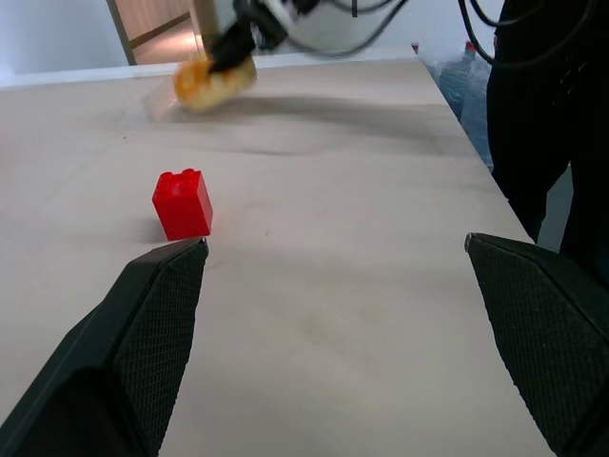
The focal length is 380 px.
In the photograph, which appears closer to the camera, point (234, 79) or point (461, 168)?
point (461, 168)

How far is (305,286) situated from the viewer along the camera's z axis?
0.748 feet

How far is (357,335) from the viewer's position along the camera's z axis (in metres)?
0.198

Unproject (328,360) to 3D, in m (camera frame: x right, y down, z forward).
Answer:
(0.012, 0.066, 0.188)

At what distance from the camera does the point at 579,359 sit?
0.201 feet

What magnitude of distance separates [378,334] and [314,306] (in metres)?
0.040

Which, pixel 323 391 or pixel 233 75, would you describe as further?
pixel 233 75

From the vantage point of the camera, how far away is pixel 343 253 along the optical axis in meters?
0.248

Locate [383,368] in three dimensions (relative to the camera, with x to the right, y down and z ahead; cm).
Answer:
(3.8, 6.8, 18.2)

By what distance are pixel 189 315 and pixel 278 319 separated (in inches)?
5.07

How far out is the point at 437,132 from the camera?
1.253ft

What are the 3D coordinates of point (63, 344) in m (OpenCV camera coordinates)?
(-0.039, 0.018, 0.059)

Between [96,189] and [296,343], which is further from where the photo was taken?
[96,189]

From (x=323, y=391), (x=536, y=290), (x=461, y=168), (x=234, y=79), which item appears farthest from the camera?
(x=234, y=79)

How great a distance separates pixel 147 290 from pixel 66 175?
37.9cm

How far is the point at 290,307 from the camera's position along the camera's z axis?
21.6 centimetres

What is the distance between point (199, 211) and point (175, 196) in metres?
0.019

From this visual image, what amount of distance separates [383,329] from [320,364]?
3.9 cm

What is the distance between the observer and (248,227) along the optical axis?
0.279 meters

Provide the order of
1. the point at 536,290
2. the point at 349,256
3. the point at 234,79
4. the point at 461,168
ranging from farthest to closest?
the point at 234,79
the point at 461,168
the point at 349,256
the point at 536,290

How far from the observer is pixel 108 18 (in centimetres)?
104.1

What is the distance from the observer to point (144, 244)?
27.3cm

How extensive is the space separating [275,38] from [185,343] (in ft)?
1.221
